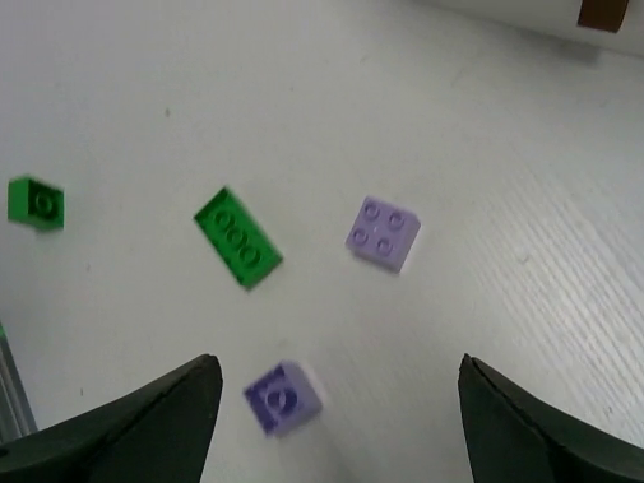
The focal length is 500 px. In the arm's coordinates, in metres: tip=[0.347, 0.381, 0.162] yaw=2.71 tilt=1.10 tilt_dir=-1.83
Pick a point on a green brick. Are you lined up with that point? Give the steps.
Green brick: at (225, 222)
Spot straight below the gripper: (425, 386)
Gap right in the picture ~ -0.129 m
Gap up in the picture ~ 0.107 m
Picture right, in the arm's axes = (cos(yaw), sin(yaw)) = (cos(2.71), sin(2.71)) = (-0.908, 0.418)
Picture up, in the arm's axes = (-sin(yaw), cos(yaw)) = (-0.418, -0.908)
Move = gap right * picture right + gap up * picture up = -0.129 * (-0.908, 0.418) + 0.107 * (-0.418, -0.908) = (0.072, -0.151) m
Target = tip + move = (0.347, 0.381) + (0.072, -0.151) = (0.419, 0.230) m
Length of the move = sqrt(0.072**2 + (-0.151)**2) = 0.167 m
Lined up (within 0.02 m)? 0.167 >= 0.02, so no
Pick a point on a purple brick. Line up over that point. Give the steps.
Purple brick: at (383, 232)
Spot straight below the gripper: (425, 386)
Gap right in the picture ~ -0.018 m
Gap up in the picture ~ 0.085 m
Picture right, in the arm's axes = (cos(yaw), sin(yaw)) = (cos(2.71), sin(2.71)) = (-0.908, 0.418)
Picture up, in the arm's axes = (-sin(yaw), cos(yaw)) = (-0.418, -0.908)
Move = gap right * picture right + gap up * picture up = -0.018 * (-0.908, 0.418) + 0.085 * (-0.418, -0.908) = (-0.019, -0.085) m
Target = tip + move = (0.347, 0.381) + (-0.019, -0.085) = (0.328, 0.296) m
Length of the move = sqrt((-0.019)**2 + (-0.085)**2) = 0.087 m
Lined up to begin with (within 0.02 m)? 0.087 >= 0.02, so no
